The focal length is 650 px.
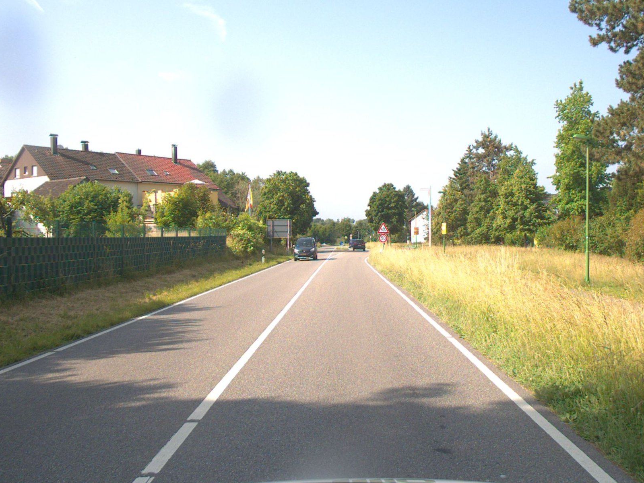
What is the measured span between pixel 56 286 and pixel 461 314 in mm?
10171

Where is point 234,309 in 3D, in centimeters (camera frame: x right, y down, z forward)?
(-202, 150, 1518)

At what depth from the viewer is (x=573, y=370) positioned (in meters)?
6.78

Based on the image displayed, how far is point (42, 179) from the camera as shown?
69.2m

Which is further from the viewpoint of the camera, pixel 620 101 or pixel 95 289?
pixel 620 101

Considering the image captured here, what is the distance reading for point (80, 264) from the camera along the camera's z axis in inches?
723

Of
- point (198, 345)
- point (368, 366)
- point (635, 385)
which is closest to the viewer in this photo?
point (635, 385)

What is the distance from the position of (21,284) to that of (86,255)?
3.90 metres

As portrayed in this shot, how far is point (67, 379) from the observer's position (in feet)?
25.7

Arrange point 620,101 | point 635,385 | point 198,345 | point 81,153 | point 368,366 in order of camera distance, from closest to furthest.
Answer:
point 635,385 → point 368,366 → point 198,345 → point 620,101 → point 81,153

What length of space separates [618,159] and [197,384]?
25136 mm

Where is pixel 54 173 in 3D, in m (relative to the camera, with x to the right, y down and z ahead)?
(-27.91, -6.79, 69.19)

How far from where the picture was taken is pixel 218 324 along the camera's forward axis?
12.5 metres

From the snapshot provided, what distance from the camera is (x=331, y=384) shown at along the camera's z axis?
705 cm

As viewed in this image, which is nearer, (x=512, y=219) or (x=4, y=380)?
(x=4, y=380)

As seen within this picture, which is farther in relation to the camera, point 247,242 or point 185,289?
point 247,242

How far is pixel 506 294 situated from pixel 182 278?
58.8 feet

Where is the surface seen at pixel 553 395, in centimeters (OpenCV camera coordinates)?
(225, 143, 622)

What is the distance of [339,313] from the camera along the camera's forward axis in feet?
45.4

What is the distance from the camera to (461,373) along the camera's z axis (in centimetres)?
764

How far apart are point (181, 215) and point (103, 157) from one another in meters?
28.4

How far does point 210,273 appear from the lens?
29.8 m

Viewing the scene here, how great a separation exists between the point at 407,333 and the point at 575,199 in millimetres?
65718
